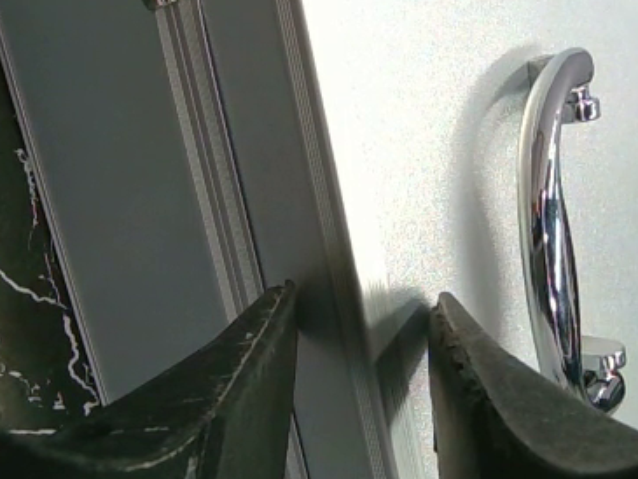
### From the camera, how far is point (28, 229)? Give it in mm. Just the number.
247

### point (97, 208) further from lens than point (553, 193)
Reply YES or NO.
YES.

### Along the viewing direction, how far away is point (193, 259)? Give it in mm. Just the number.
169

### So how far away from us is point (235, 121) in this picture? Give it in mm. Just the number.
139

